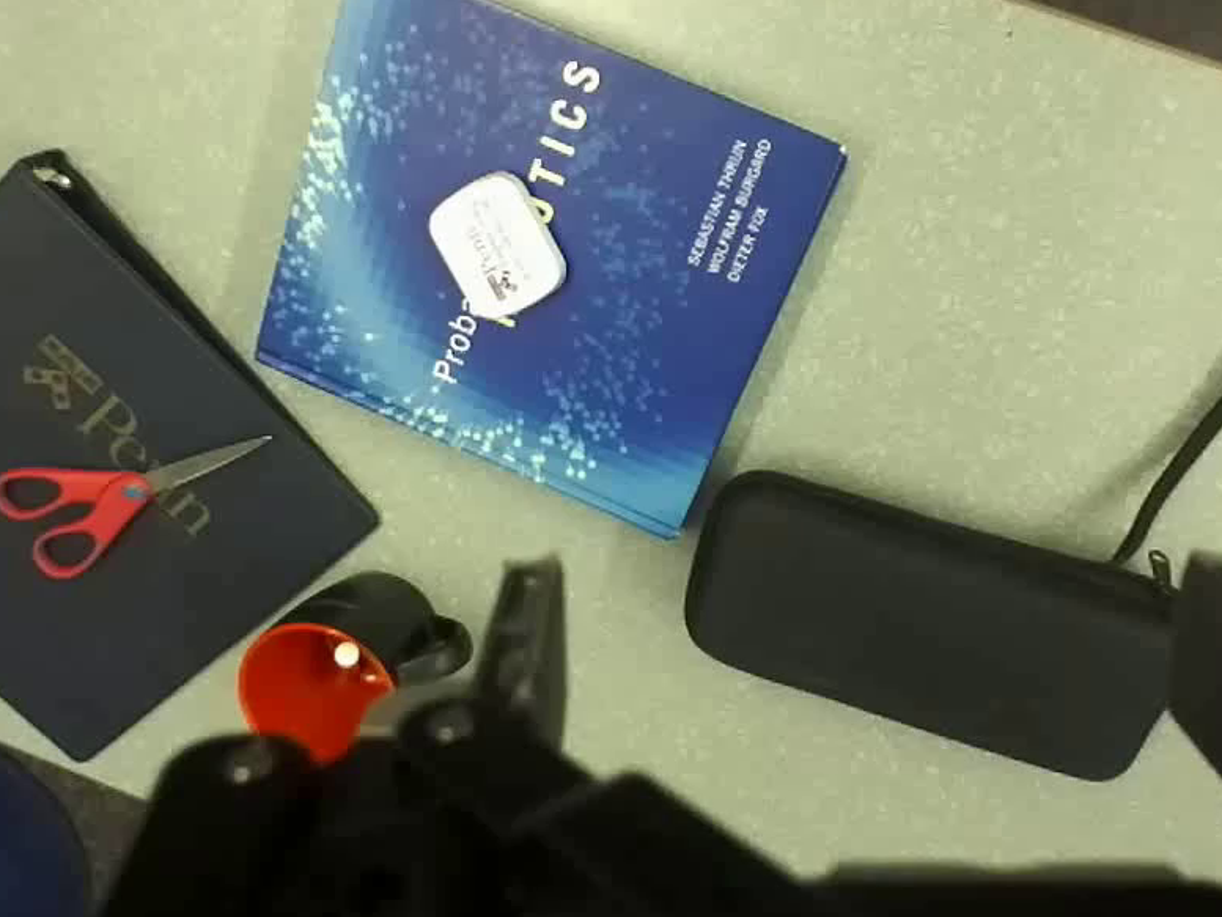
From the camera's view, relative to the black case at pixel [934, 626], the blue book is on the left.
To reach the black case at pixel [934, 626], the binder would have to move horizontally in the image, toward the right.
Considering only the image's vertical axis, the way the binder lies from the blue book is down.
